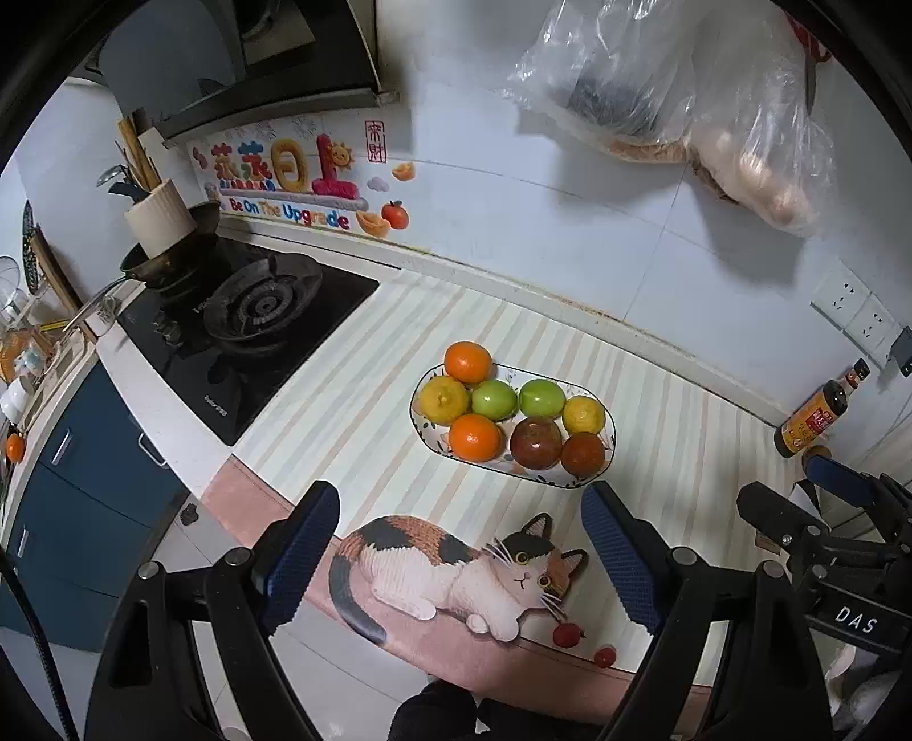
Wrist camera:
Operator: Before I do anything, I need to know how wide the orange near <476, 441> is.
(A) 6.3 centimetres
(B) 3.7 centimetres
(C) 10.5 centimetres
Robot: (A)
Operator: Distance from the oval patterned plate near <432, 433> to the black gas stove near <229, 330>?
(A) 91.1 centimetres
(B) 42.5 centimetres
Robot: (B)
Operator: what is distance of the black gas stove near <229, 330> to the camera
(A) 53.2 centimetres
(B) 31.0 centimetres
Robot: (A)
